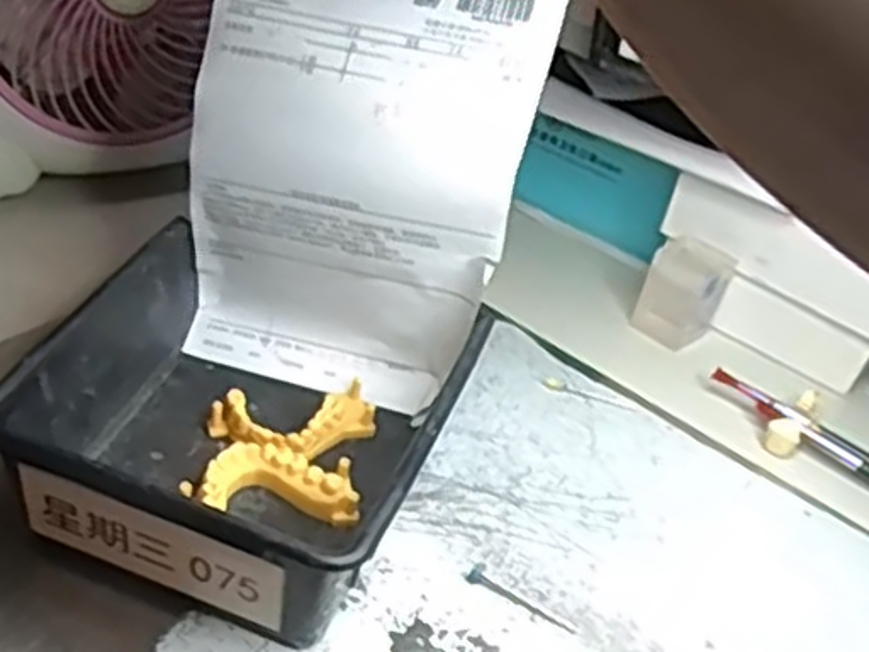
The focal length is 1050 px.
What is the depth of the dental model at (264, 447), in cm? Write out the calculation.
Opposite edges: (180, 490), (358, 491)
Real size ~ 8.1 cm
Size in pixels = sqrt((358 - 180)**2 + (491 - 490)**2) = 178 px
Depth = focal length * real size / size in pixels = 1050 * 8.1 / 178 = 47.8 cm
